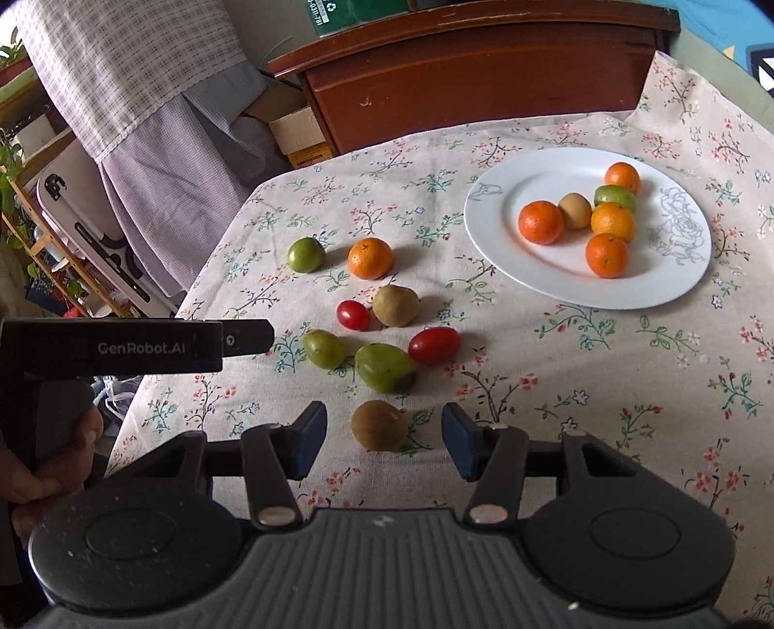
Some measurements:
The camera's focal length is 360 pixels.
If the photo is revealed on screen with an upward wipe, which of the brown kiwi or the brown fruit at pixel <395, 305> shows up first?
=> The brown kiwi
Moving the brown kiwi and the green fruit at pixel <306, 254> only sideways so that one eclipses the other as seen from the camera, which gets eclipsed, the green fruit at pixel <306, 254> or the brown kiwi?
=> The green fruit
